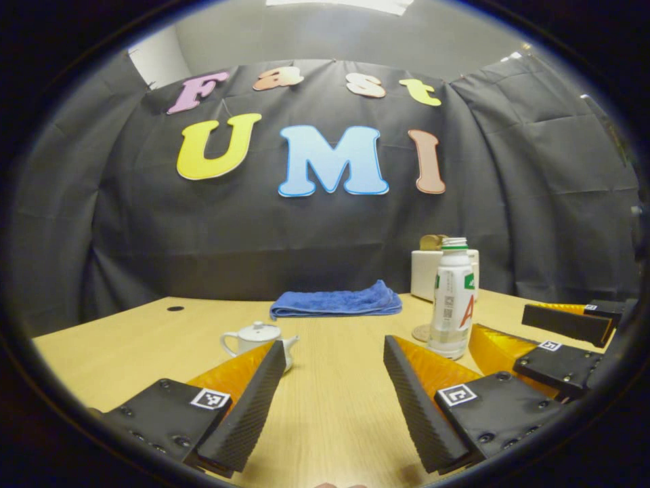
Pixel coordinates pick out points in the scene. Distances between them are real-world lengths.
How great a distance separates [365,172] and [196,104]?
3.143ft

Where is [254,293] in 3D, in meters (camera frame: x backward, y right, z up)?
(-0.708, -0.245, -0.193)

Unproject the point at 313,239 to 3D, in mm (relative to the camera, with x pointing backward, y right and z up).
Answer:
(-717, -37, 17)

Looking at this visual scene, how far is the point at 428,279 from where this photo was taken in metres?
0.610

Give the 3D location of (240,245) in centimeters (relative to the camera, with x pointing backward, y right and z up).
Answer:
(-70.0, -29.1, -0.6)

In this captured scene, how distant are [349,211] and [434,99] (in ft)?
2.984

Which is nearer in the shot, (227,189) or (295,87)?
(227,189)

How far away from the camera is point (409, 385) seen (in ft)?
0.246

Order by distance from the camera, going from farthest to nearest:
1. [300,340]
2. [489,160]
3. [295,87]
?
[295,87] > [489,160] > [300,340]

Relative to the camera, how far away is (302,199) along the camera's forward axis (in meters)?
0.722

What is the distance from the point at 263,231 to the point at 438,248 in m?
0.564

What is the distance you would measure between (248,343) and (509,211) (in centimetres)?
100.4

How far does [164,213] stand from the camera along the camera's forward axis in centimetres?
66.3

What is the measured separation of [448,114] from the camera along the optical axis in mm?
791

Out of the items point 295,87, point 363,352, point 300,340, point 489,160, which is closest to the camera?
point 363,352

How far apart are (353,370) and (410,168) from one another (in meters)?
0.792

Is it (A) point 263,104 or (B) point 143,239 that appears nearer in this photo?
(B) point 143,239

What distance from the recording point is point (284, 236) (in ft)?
2.334

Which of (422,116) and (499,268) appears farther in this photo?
(422,116)

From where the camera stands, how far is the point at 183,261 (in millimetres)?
680

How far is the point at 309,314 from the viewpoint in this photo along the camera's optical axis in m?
0.554

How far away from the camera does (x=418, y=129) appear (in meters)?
0.776

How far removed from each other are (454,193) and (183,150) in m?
1.156
